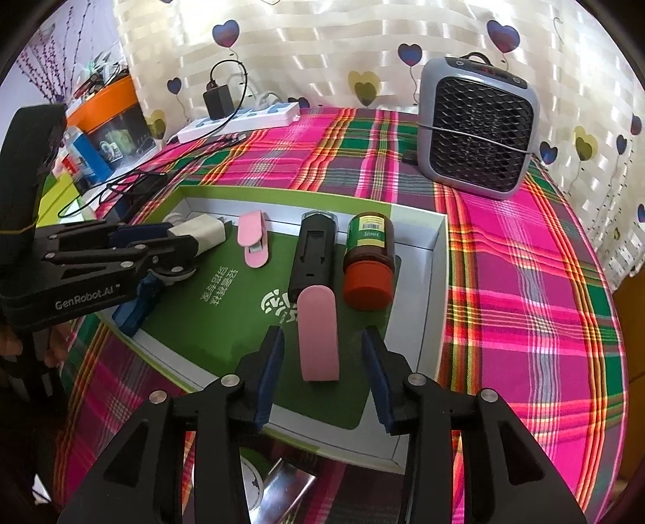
Tell me the distance from the viewpoint to the pink clip seen at 317,333. Use cm. Just the number.
11.4
Tell me the distance from the viewpoint to the black case seen at 315,248. Use cm. Just the number.
15.4
Tell me the distance from the viewpoint to the spot at 464,158. Use cm. Just the number.
18.0
Tell me the distance from the viewpoint to the spot at 334,351. Use cm. Just the number.
11.2
Tell me the distance from the viewpoint to the spot at 325,238. Use cm. Just the number.
15.8
